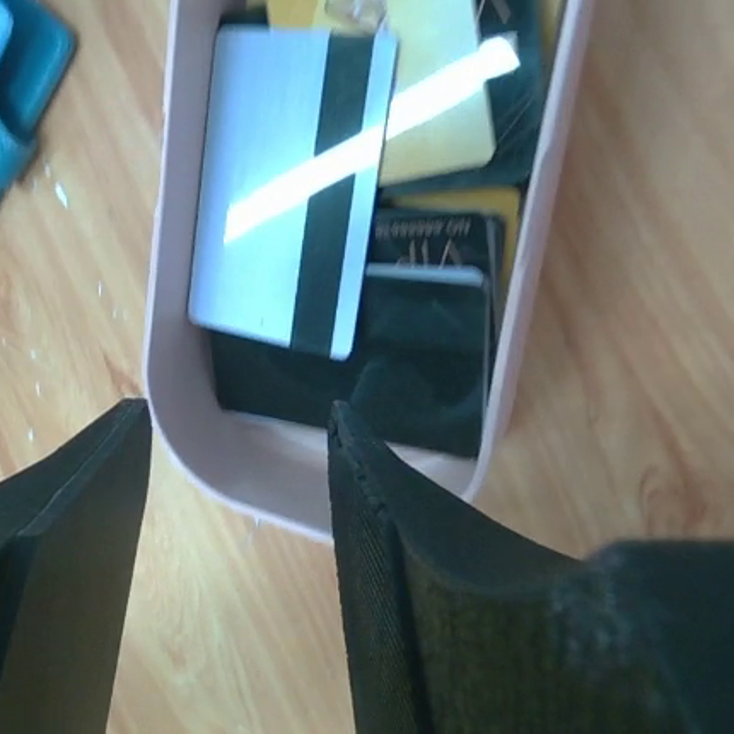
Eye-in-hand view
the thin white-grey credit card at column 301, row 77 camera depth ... 19.8 centimetres
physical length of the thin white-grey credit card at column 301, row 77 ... 8.7 centimetres
